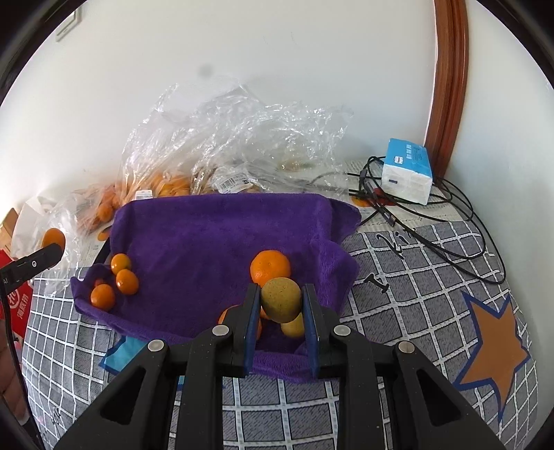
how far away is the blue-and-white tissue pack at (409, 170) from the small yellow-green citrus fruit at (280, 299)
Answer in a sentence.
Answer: The distance is about 30.0 centimetres.
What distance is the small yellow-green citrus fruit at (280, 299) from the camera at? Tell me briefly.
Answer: Roughly 10.3 centimetres.
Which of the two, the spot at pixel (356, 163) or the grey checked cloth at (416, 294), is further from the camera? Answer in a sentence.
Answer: The spot at pixel (356, 163), it's more distant.
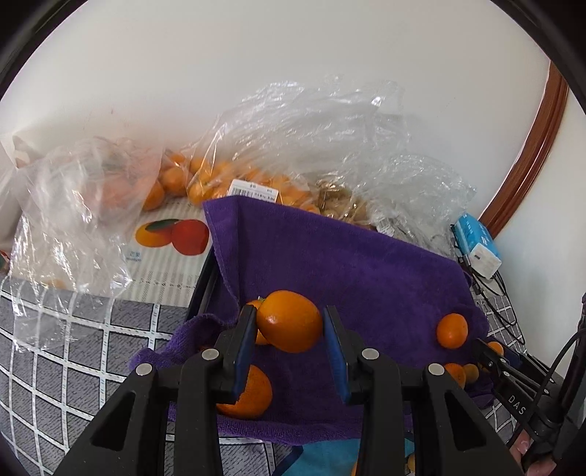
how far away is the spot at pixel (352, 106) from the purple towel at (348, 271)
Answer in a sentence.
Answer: The distance is about 18.2 centimetres.
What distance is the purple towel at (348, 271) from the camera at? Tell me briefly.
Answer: Roughly 24.3 centimetres.
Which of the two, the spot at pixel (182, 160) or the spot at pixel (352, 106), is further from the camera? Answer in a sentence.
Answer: The spot at pixel (182, 160), it's more distant.
